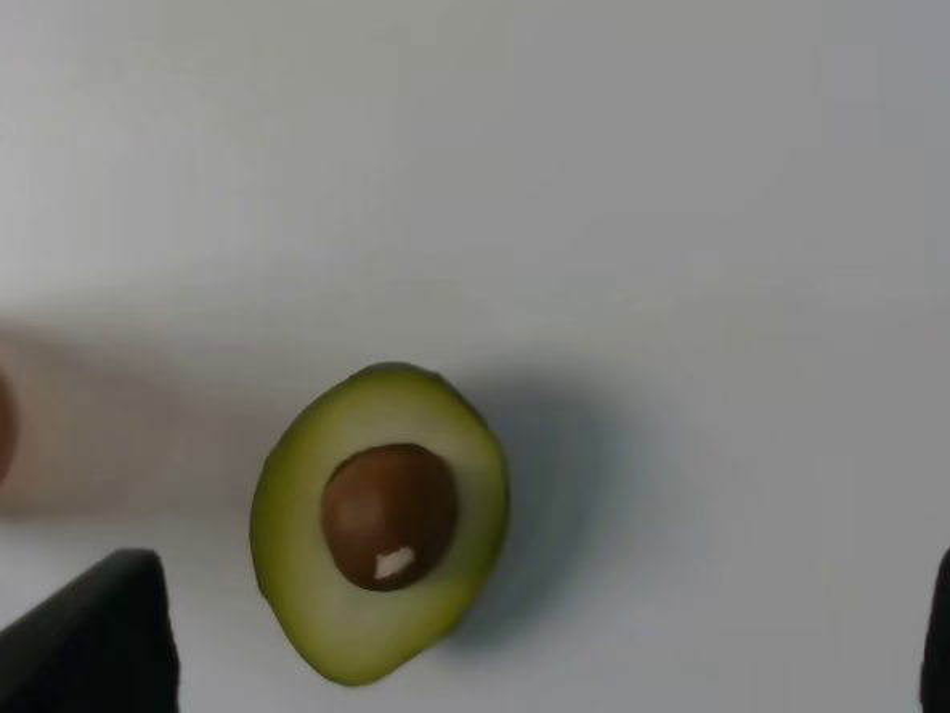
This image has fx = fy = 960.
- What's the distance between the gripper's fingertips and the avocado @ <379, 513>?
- 4.9 in
